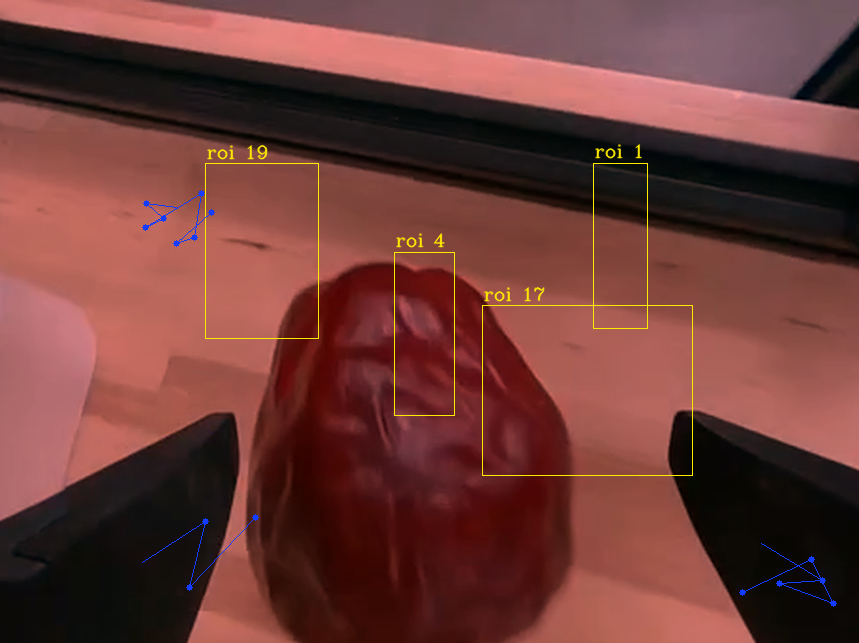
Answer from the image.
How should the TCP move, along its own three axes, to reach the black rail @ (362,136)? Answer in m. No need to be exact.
0.02 left; 0.05 up; 0.10 forward

